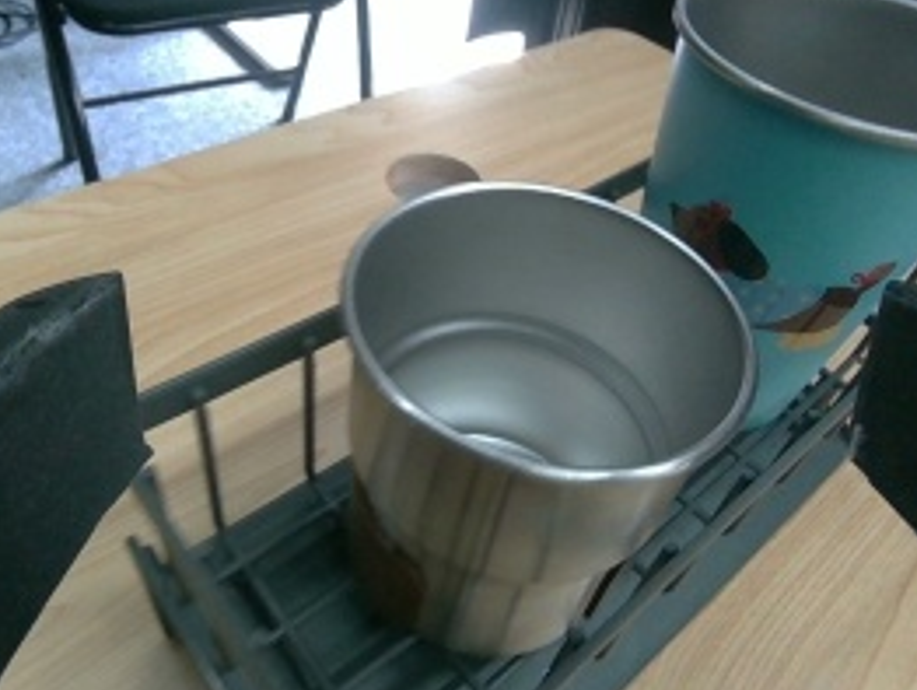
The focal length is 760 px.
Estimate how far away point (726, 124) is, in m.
0.171
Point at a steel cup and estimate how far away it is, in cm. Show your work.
Position in the image: (540, 418)
Edges: (402, 624), (611, 207)
Size in pixels = sqrt((611 - 402)^2 + (624 - 207)^2) = 466 px
Actual size: about 10.4 cm
Depth = focal length * actual size / size in pixels = 760 * 10.4 / 466 = 17.0 cm
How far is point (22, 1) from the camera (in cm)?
179.6
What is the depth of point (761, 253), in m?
0.181
